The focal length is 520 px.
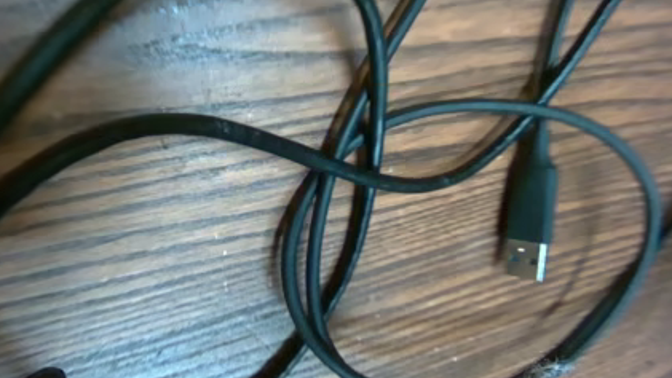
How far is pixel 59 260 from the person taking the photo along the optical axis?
0.402 ft

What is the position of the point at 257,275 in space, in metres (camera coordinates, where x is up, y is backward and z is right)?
(-0.025, -0.146, -0.022)

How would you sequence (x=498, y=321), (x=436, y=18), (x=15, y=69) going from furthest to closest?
(x=498, y=321) > (x=436, y=18) > (x=15, y=69)

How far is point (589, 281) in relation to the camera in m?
0.206

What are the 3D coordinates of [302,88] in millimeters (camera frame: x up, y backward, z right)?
(27, -141, -9)

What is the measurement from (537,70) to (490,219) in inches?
1.98

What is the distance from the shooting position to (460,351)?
18.5 centimetres

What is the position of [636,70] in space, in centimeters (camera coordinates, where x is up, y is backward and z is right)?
(4.2, -19.2, 10.6)

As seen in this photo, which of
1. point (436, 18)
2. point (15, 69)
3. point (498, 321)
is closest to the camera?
point (15, 69)

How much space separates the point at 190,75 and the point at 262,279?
59 millimetres

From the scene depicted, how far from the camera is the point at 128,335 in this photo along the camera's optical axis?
0.133 m

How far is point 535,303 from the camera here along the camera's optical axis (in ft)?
0.644

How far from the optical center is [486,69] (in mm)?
165

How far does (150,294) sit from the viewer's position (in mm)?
134

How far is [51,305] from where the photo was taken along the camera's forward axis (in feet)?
0.405

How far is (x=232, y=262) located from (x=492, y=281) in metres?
0.095

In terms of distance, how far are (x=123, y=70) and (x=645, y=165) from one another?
0.189m

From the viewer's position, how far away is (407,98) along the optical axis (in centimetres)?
15.5

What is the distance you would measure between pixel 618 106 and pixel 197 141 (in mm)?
150

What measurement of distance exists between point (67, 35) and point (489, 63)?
118mm

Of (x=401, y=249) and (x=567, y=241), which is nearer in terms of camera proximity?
(x=401, y=249)

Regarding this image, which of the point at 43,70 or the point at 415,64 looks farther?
the point at 415,64
